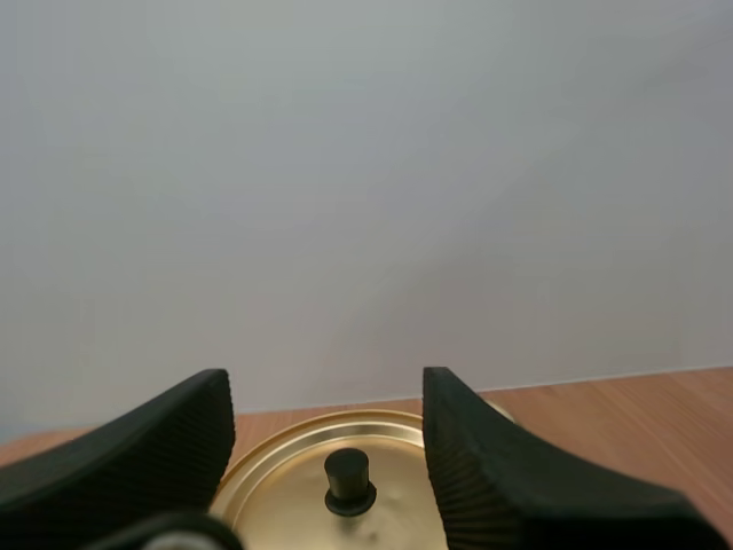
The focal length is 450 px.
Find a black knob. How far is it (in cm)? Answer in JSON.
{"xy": [352, 495], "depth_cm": 22.9}
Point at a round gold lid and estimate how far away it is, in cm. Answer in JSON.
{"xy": [270, 497], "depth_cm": 25.2}
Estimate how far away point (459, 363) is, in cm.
44.9
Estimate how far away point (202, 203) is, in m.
0.38
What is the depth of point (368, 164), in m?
0.38
